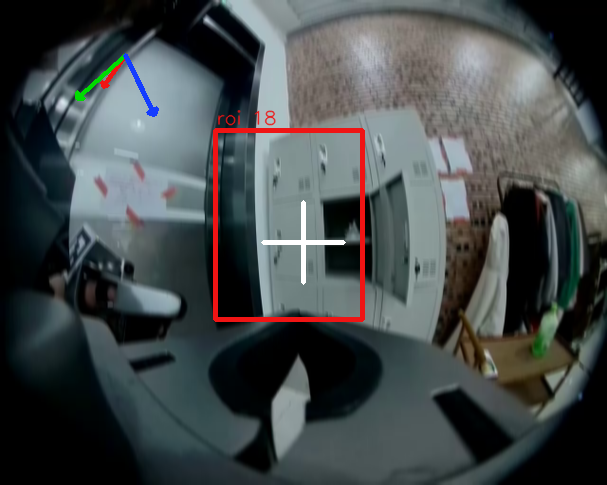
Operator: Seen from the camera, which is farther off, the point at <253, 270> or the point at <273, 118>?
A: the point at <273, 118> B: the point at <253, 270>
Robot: A
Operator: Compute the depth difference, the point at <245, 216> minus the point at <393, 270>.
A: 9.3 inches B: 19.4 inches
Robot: A
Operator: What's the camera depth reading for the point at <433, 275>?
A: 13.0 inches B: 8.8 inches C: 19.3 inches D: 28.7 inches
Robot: C
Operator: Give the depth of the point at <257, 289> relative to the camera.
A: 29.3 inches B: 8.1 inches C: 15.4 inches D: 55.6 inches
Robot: A
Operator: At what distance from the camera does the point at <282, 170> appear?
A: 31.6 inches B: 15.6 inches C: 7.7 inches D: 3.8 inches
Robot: A
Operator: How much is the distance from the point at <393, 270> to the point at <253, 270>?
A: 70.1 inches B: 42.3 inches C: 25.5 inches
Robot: C
